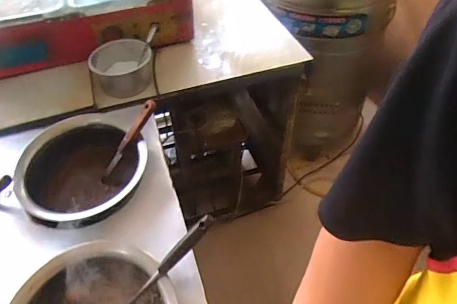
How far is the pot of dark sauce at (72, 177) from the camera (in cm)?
79.9
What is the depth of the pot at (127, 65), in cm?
96.9
